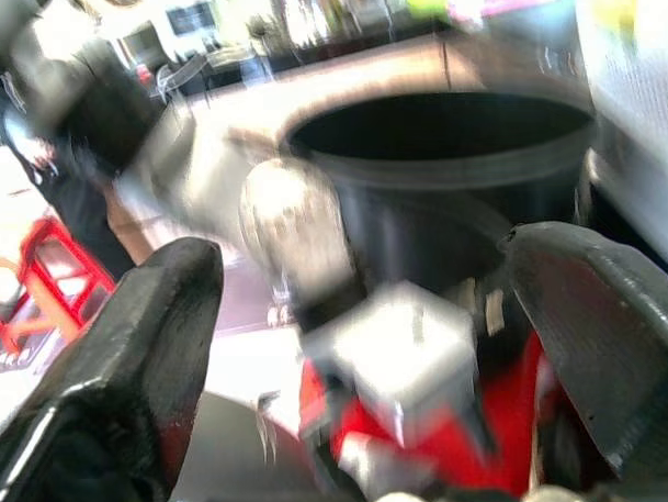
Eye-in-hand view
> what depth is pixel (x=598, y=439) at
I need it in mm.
77 millimetres
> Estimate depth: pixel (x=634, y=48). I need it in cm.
31.3 centimetres
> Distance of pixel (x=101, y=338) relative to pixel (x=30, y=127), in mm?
156 millimetres
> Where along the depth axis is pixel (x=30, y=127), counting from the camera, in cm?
17.7 centimetres
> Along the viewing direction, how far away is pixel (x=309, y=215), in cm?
21.0 centimetres
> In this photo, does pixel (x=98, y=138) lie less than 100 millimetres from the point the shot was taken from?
no
